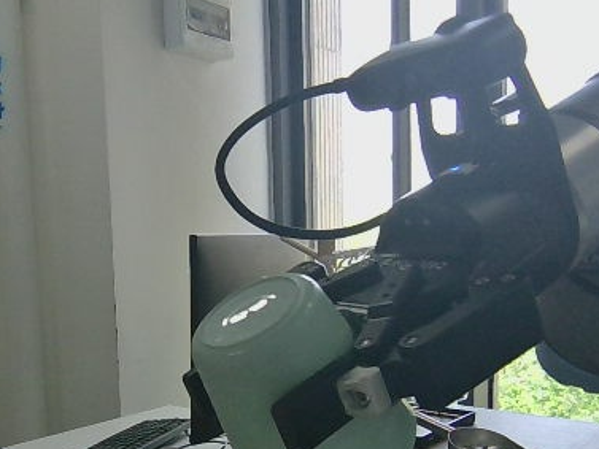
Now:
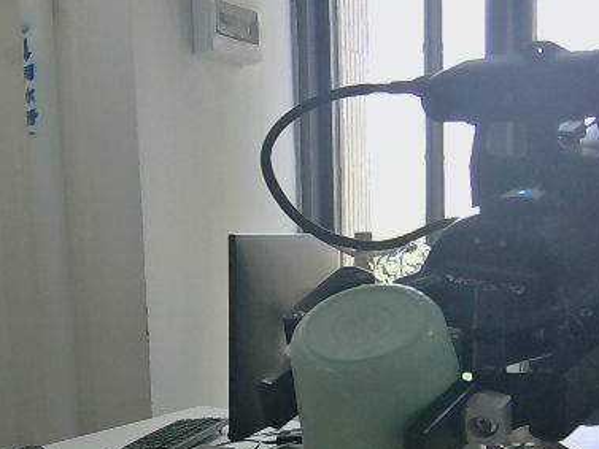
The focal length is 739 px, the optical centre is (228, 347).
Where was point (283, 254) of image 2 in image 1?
[243, 253]
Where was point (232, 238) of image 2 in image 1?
[194, 239]
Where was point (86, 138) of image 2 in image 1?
[54, 134]
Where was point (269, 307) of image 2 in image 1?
hidden
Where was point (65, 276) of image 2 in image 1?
[33, 274]
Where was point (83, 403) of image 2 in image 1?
[51, 402]
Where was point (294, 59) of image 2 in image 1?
[266, 56]
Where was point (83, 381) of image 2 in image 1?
[51, 380]
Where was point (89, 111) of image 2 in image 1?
[57, 106]
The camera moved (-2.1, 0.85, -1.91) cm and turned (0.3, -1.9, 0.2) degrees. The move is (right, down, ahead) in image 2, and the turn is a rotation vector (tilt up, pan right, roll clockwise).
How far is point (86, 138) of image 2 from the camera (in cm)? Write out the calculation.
In image 1: (54, 134)
Lens distortion: small
Corrected for the turn = (54, 134) rotated by (-0.3, 1.9, -0.2) degrees = (79, 140)
Disparity in x = 79 - 86 = -7 px, too small to triangulate
Depth: about 257.5 cm
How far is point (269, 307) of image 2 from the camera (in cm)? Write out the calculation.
In image 1: hidden, so can't triangulate
Depth: about 120.5 cm
